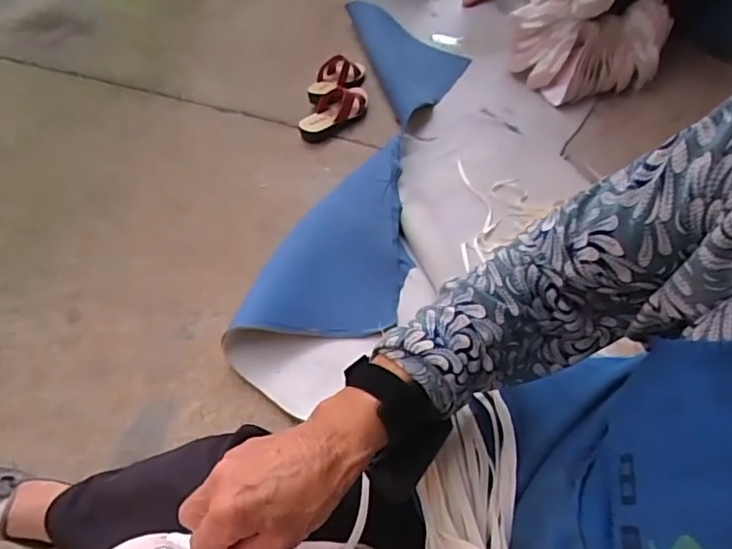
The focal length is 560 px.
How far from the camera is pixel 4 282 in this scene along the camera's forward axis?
1.086m

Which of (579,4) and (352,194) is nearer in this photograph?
(352,194)

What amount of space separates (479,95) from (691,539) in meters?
1.379

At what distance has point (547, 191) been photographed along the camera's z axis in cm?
122.5

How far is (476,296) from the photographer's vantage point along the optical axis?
386 millimetres

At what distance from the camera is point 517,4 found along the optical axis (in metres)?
1.759

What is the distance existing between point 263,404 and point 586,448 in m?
0.578

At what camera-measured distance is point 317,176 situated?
4.277ft

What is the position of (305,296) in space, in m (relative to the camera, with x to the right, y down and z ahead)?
(-0.104, 0.038, 0.956)

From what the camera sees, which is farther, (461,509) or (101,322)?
(101,322)

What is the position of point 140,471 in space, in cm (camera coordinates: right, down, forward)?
(-25.1, 22.0, 62.2)

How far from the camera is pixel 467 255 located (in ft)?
3.610

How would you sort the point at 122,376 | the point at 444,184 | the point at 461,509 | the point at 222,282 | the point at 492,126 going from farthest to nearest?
the point at 492,126 → the point at 444,184 → the point at 222,282 → the point at 122,376 → the point at 461,509

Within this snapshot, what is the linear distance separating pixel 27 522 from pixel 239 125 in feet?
3.362

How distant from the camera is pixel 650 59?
149.7cm

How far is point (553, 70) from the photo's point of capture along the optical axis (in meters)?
1.476

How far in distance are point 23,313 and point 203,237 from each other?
1.162 feet

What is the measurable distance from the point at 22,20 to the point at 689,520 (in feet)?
7.995

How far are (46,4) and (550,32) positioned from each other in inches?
69.55

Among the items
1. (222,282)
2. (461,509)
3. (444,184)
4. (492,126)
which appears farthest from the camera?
(492,126)

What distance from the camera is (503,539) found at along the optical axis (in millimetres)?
419

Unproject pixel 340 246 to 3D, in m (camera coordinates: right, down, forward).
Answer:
(-0.047, -0.052, 1.029)

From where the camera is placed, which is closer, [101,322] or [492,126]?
[101,322]
